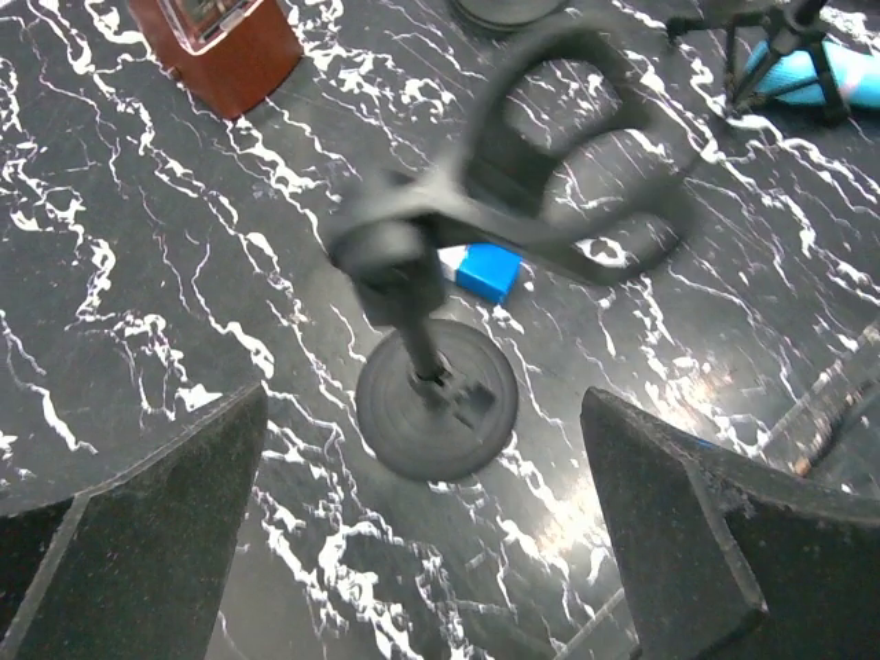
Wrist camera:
Which edge of the image, right or left, should be trimmed inward to remove the red-brown wooden metronome at pixel [230, 48] while keeping the small blue-and-white block at pixel [484, 268]?
left
Looking from the camera, where would a wedge on the small blue-and-white block at pixel [484, 268] stop it from drifting sideways into the red-brown wooden metronome at pixel [230, 48], right or left?
left
Is the right half of the image free of the small black tripod at pixel [792, 26]?
no
Between saying the small black tripod at pixel [792, 26] is on the photo's right and saying it is on the photo's left, which is accurate, the second or the first?
the first
